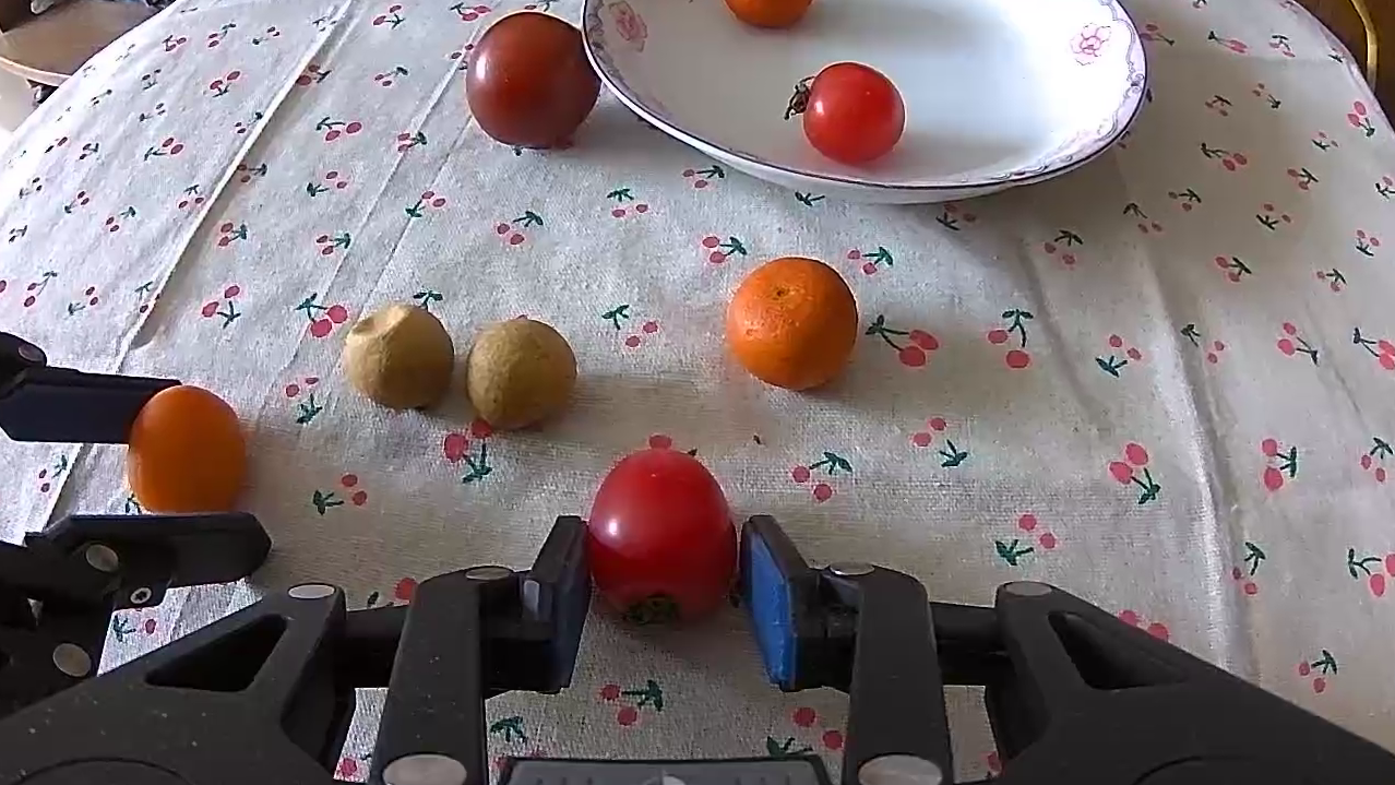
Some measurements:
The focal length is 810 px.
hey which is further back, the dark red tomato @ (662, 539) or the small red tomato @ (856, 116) The small red tomato
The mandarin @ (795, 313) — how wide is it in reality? Roughly 3.0 cm
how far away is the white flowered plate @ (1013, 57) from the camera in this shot Roughly 25.4 cm
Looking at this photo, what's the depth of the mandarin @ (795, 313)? Roughly 17.9 cm
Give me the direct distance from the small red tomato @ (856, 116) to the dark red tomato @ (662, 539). Roughly 13.4 cm
